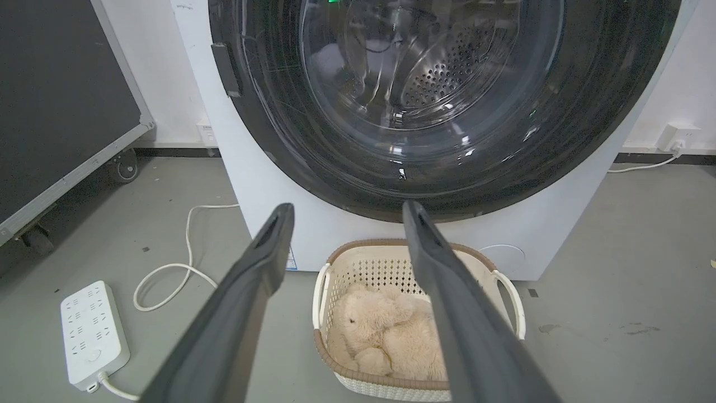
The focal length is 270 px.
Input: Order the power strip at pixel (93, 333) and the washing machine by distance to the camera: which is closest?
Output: The washing machine is nearer the lens.
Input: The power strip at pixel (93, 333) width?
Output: 4.4 inches or so.
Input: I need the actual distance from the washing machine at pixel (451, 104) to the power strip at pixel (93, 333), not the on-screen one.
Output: It comes to 31.3 inches.
